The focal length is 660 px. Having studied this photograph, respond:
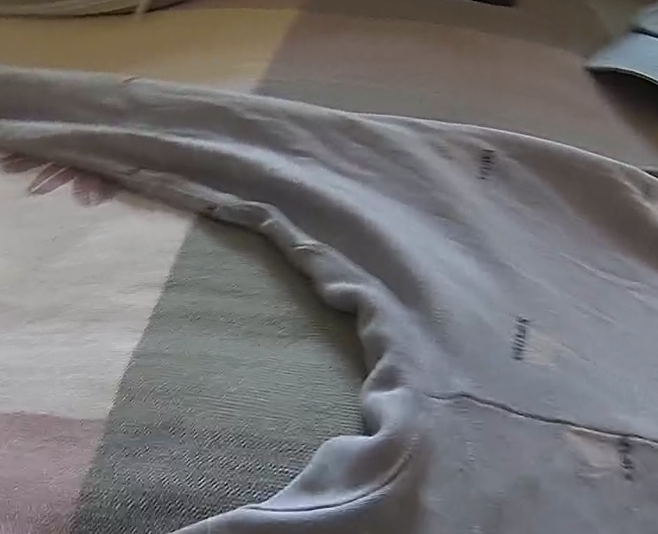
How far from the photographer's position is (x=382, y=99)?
36.6cm

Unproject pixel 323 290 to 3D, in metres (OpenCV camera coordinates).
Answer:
(-0.002, 0.009, 0.244)

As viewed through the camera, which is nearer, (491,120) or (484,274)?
(484,274)

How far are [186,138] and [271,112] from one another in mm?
43

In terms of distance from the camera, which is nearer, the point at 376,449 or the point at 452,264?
the point at 376,449

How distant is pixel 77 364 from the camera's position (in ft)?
0.732

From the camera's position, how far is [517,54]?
0.440 meters

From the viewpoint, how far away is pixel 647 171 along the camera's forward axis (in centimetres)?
32.6

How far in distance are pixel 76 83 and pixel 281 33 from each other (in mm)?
149

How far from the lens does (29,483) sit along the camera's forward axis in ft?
0.611

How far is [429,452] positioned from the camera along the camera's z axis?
0.191m

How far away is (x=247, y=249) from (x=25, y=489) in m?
0.130

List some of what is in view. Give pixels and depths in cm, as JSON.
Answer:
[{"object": "grey-blue long-sleeved sweater", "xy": [580, 360], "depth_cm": 22.8}]

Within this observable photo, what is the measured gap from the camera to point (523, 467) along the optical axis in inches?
7.57

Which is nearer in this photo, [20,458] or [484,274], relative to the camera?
[20,458]

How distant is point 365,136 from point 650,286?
0.476 ft

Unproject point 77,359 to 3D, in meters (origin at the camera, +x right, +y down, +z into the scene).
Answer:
(-0.090, 0.031, 0.225)

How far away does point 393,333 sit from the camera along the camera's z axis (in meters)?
0.218
